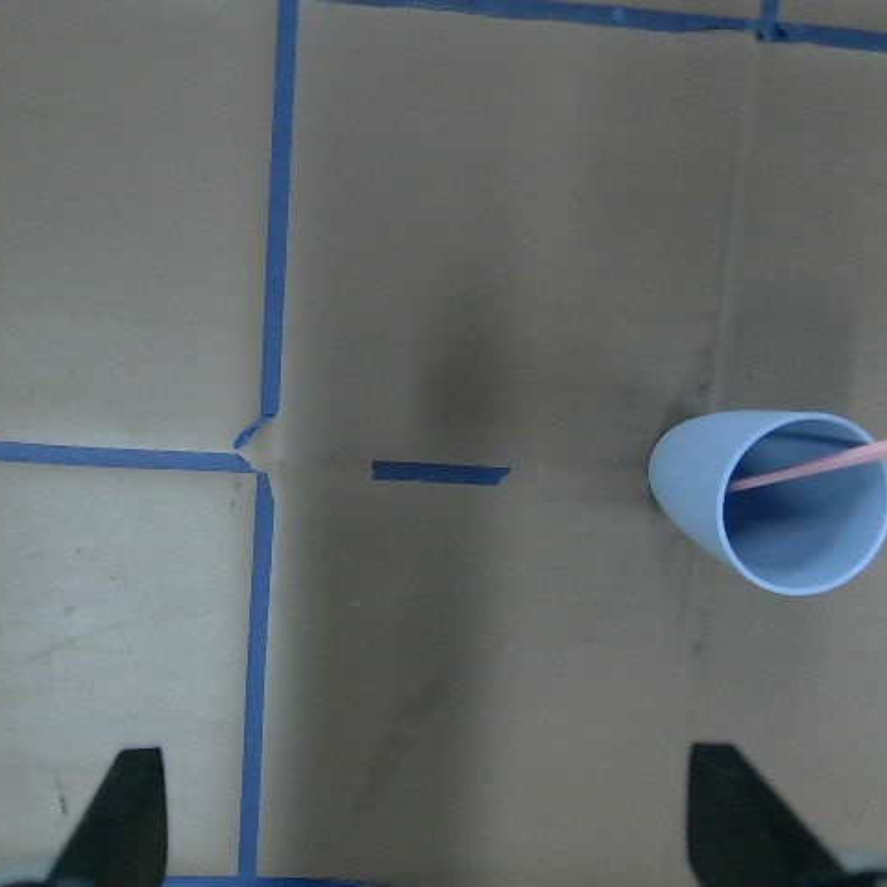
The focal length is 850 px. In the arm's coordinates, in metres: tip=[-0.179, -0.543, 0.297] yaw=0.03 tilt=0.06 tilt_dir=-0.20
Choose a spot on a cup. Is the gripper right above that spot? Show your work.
Cup: at (773, 501)
Spot straight below the gripper: (355, 488)
Offset right in the picture ~ 0.214 m
Offset up in the picture ~ -0.006 m
Picture right, in the arm's axes = (cos(yaw), sin(yaw)) = (cos(0.03), sin(0.03)) = (1.000, 0.030)
Picture up, in the arm's axes = (-sin(yaw), cos(yaw)) = (-0.030, 1.000)
Move = offset right * picture right + offset up * picture up = 0.214 * (1.000, 0.030) + (-0.006) * (-0.030, 1.000) = (0.214, 0.000) m
Target = tip + move = (-0.179, -0.543) + (0.214, 0.000) = (0.035, -0.543) m
Length of the move = sqrt(0.214**2 + 0.000**2) = 0.214 m
Lined up (within 0.02 m)? 0.214 >= 0.02, so no
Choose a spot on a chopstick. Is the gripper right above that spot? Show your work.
Chopstick: at (862, 451)
Spot straight below the gripper: (355, 488)
Offset right in the picture ~ 0.202 m
Offset up in the picture ~ 0.031 m
Picture right, in the arm's axes = (cos(yaw), sin(yaw)) = (cos(0.03), sin(0.03)) = (1.000, 0.030)
Picture up, in the arm's axes = (-sin(yaw), cos(yaw)) = (-0.030, 1.000)
Move = offset right * picture right + offset up * picture up = 0.202 * (1.000, 0.030) + 0.031 * (-0.030, 1.000) = (0.201, 0.037) m
Target = tip + move = (-0.179, -0.543) + (0.201, 0.037) = (0.022, -0.506) m
Length of the move = sqrt(0.201**2 + 0.037**2) = 0.204 m
Lined up (within 0.02 m)? 0.204 >= 0.02, so no
